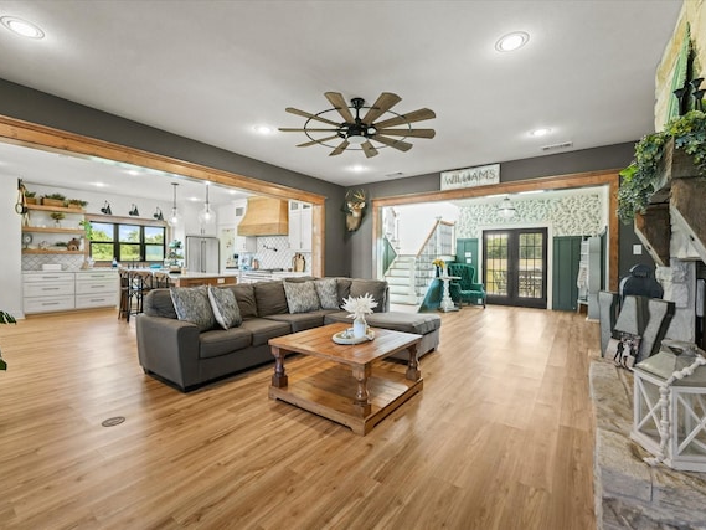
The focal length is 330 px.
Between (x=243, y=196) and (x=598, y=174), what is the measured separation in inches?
291

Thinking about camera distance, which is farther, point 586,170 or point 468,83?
point 586,170

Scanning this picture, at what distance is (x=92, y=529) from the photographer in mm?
1465

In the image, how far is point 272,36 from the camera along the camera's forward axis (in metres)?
2.34

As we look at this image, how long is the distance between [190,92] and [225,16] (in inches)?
48.4

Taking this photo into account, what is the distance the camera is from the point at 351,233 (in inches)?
282

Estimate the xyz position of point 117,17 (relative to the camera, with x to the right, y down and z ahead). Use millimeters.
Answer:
(-1577, -1647, 2145)

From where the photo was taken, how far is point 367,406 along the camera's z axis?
2.41 meters

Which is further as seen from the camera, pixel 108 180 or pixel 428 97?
pixel 108 180

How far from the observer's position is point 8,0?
6.47 ft

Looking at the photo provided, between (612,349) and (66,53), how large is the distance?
191 inches

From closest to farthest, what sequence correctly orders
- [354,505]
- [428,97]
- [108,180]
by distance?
[354,505] < [428,97] < [108,180]

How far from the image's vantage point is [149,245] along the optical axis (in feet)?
28.7

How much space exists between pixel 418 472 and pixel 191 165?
437 cm

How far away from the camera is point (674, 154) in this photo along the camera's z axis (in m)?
1.56

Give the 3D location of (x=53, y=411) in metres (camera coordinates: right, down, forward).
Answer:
(-2.40, 1.17, 2.56)

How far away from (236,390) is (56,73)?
3215mm

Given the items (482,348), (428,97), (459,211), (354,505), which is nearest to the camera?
(354,505)

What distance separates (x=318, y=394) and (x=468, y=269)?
6227mm

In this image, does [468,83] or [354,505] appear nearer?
[354,505]

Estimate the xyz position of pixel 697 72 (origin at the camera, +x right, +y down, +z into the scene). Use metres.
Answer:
(1.87, -1.04, 1.83)

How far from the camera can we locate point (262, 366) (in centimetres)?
361

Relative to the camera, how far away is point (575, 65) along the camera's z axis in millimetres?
2698
